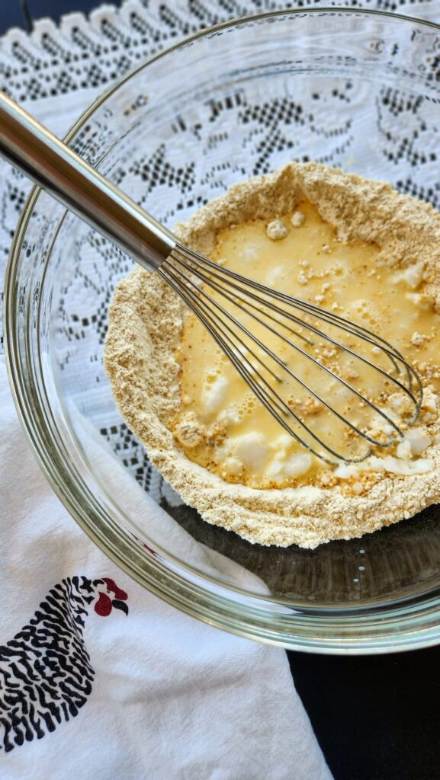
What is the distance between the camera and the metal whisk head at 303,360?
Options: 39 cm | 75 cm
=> 39 cm
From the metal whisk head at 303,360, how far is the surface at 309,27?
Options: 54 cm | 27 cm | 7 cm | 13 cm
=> 13 cm
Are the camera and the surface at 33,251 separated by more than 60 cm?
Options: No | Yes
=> No
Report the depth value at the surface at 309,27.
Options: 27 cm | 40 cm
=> 40 cm
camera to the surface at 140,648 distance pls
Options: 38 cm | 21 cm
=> 38 cm
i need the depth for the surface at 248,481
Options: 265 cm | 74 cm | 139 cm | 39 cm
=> 39 cm
